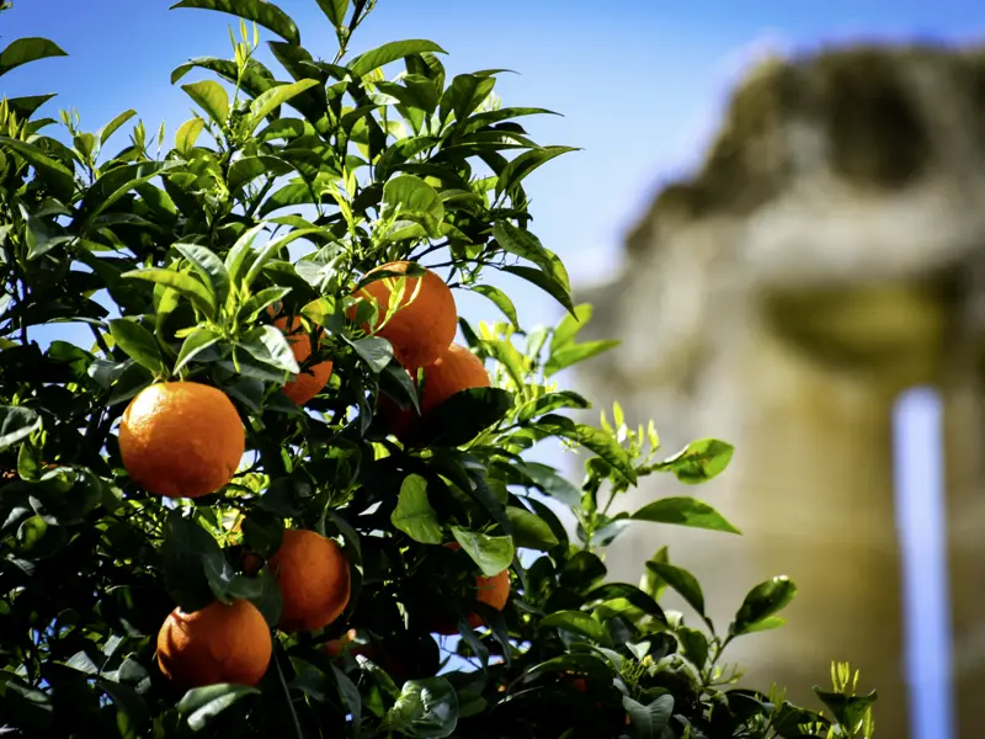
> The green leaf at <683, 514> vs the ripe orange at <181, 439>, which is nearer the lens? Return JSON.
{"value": "ripe orange"}
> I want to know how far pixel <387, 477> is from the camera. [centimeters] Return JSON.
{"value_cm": 124.0}
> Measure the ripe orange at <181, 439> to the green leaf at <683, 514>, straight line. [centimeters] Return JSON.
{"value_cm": 44.9}
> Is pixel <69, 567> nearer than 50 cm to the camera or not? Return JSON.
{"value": false}
